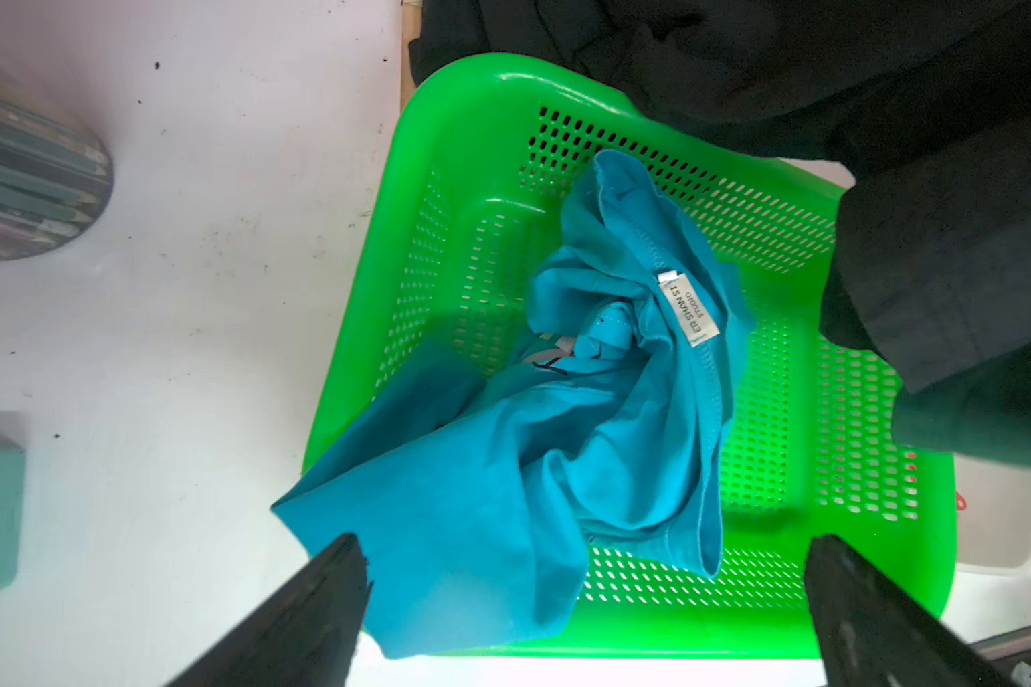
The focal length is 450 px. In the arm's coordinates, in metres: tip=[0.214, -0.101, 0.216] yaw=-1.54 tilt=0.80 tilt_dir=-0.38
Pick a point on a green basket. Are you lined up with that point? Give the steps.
Green basket: at (504, 130)
Where the gripper would land, going straight down: (493, 498)
Error right in the image: about 0.009 m
Error up in the image: about 0.184 m
Image right, in the arm's axes = (cos(yaw), sin(yaw)) = (cos(-1.54), sin(-1.54)) = (0.031, -1.000)
Image up, in the arm's axes = (-sin(yaw), cos(yaw)) = (1.000, 0.031)
Move = error right * image right + error up * image up = 0.009 * (0.031, -1.000) + 0.184 * (1.000, 0.031) = (0.184, -0.003) m
Target = tip + move = (0.214, -0.101) + (0.184, -0.003) = (0.398, -0.104) m
Length of the move = sqrt(0.184^2 + (-0.003)^2) = 0.184 m
Lined up (within 0.02 m)? 0.184 >= 0.02, so no
